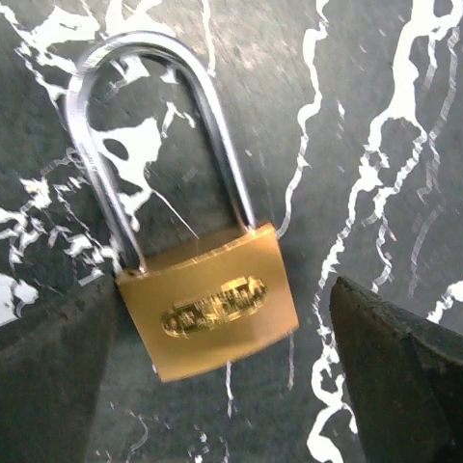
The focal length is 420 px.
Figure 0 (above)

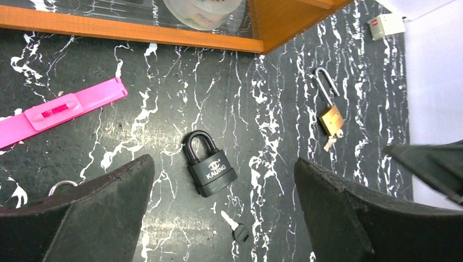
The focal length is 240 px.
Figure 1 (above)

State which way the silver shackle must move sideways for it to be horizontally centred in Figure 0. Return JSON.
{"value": "right"}
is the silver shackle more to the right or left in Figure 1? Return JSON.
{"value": "right"}
